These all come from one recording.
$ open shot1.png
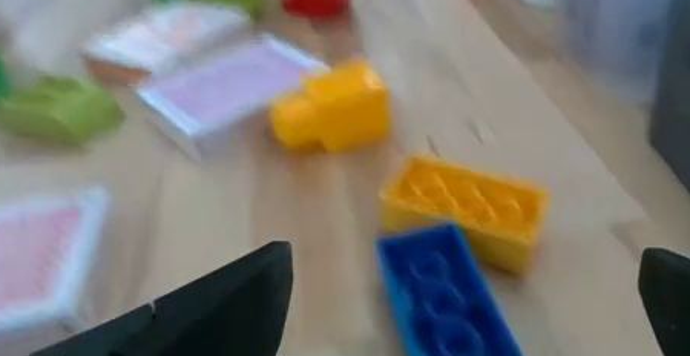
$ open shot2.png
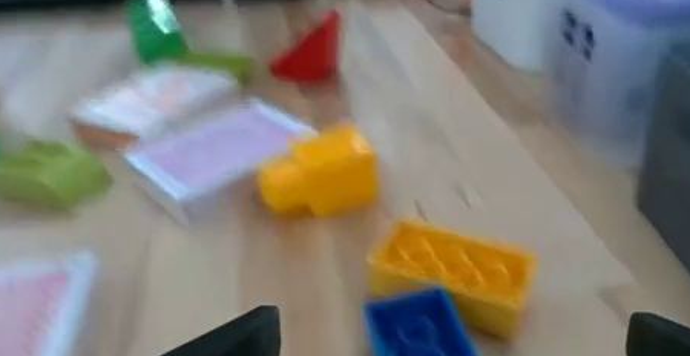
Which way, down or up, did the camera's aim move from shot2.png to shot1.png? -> down
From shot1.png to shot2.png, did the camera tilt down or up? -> up
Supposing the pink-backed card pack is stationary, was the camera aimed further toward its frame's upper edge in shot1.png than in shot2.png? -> no
